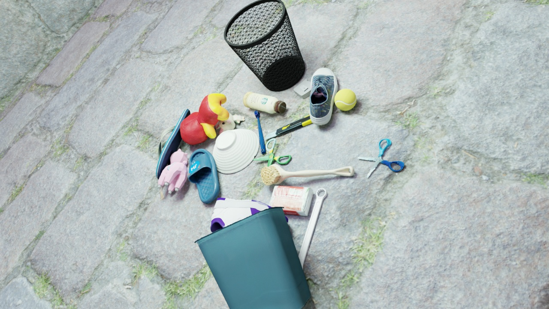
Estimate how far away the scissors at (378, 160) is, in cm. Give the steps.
Edges: (358, 158), (390, 139)
Physical size across the view ≈ 9.9 cm
Apparent size = sqrt((390 - 358)^2 + (158 - 139)^2) = 37 px
Focal length ≈ 390 px
Depth = focal length * physical size / apparent size = 390 * 9.9 / 37 = 104.4 cm
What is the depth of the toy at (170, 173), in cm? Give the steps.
Edges: (187, 154), (161, 198)
Physical size across the view ≈ 17.1 cm
Apparent size = sqrt((187 - 161)^2 + (198 - 154)^2) = 51 px
Depth = focal length * physical size / apparent size = 390 * 17.1 / 51 = 130.8 cm
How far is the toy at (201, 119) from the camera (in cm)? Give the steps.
Edges: (226, 97), (184, 141)
Physical size across the view ≈ 21.2 cm
Apparent size = sqrt((226 - 184)^2 + (141 - 97)^2) = 61 px
Depth = focal length * physical size / apparent size = 390 * 21.2 / 61 = 135.5 cm
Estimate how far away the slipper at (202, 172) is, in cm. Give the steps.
Edges: (198, 149), (207, 204)
Physical size across the view ≈ 17.9 cm
Apparent size = sqrt((207 - 198)^2 + (204 - 149)^2) = 56 px
Depth = focal length * physical size / apparent size = 390 * 17.9 / 56 = 124.7 cm
